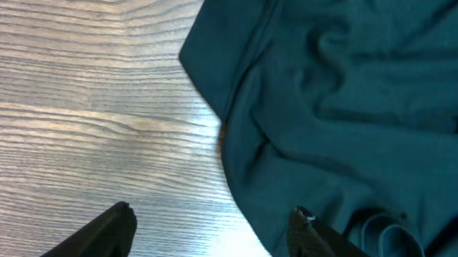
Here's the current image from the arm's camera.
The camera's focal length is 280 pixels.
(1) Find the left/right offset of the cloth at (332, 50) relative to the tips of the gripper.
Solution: Right 11.0 cm
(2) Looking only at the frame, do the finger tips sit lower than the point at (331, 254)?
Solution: No
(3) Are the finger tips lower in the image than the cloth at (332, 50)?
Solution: Yes
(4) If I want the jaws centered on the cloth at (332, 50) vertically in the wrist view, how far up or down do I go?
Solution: Up 1.8 cm
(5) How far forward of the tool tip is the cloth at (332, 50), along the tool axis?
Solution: 18.2 cm
